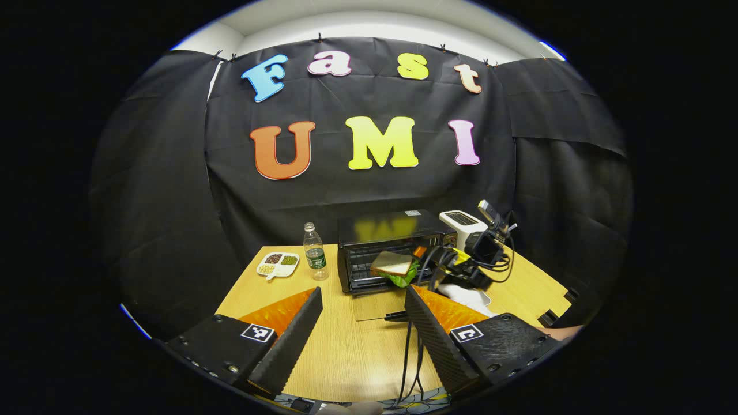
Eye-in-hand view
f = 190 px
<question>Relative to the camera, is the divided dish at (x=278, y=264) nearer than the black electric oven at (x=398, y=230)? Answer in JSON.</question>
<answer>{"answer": false}</answer>
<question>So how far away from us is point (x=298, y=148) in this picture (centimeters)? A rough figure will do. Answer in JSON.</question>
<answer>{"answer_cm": 75}</answer>
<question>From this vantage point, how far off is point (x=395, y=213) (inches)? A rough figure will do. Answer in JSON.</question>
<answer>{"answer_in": 25}</answer>
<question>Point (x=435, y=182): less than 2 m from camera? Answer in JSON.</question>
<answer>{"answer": true}</answer>
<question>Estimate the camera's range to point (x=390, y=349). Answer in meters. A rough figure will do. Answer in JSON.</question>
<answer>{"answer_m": 0.29}</answer>
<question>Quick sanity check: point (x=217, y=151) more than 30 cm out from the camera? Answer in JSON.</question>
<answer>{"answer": true}</answer>
